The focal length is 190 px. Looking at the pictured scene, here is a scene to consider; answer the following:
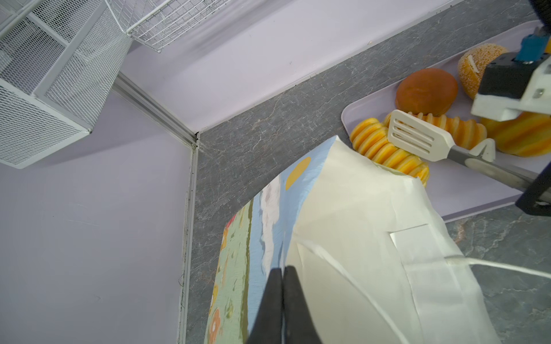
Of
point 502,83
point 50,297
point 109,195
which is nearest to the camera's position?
point 502,83

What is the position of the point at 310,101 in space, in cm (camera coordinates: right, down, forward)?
(8.3, -16.5, 50.2)

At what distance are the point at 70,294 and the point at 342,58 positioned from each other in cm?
72.0

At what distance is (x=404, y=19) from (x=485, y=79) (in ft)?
1.389

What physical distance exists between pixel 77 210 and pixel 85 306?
15.2 cm

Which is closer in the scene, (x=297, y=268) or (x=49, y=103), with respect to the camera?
(x=297, y=268)

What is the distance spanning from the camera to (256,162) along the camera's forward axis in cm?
49.0

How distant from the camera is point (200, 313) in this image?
38.6cm

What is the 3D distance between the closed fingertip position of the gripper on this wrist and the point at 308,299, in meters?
0.096

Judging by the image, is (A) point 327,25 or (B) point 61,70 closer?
(B) point 61,70

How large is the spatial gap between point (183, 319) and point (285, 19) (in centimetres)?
65.8

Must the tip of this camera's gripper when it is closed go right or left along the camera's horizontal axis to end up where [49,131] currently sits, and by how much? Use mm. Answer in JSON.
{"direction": "left", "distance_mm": 283}

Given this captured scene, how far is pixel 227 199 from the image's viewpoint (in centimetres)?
47.8

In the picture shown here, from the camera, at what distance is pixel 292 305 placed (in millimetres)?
69

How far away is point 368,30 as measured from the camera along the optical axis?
492 millimetres

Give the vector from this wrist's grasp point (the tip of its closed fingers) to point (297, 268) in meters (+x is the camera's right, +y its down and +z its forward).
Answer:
(0.017, 0.029, 0.074)

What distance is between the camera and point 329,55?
52.5cm

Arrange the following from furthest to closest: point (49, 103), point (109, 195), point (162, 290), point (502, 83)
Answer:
point (162, 290) > point (109, 195) > point (49, 103) > point (502, 83)

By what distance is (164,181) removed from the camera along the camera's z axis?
538mm

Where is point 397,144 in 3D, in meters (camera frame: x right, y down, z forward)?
(0.189, -0.037, 0.310)

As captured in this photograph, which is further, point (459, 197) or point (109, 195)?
point (109, 195)

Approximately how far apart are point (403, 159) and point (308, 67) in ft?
1.194

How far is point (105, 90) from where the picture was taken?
28.7cm

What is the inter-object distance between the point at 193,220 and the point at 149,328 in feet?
0.695

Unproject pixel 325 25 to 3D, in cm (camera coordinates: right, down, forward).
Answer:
(11.4, -33.1, 47.3)

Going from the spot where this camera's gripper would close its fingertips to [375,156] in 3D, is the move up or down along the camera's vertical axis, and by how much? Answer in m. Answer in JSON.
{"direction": "up", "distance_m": 0.071}

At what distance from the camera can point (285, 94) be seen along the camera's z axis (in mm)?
551
